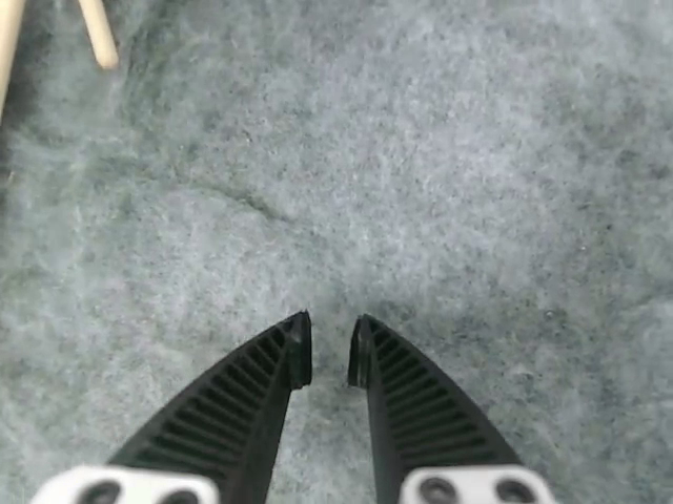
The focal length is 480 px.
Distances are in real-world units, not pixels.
* **distance between the spot at (478, 19) and the spot at (545, 286):** 8.0 centimeters
* **estimated 3D distance, the spot at (257, 196) to the spot at (76, 71):** 6.7 centimeters
* **the spot at (506, 259) depth (from camera):** 13.5 centimeters
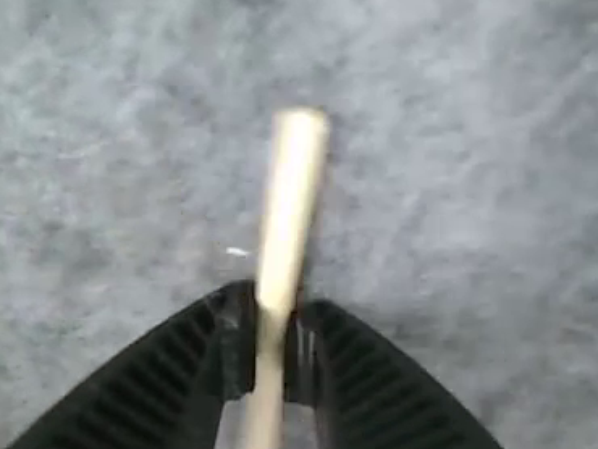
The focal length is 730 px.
* **distance between the spot at (569, 109) and the spot at (70, 268):** 8.1 centimeters
* **estimated 3D distance, the spot at (315, 448) to the spot at (117, 163):** 6.7 centimeters
* **the spot at (377, 28) depth (from camera):** 9.9 centimeters
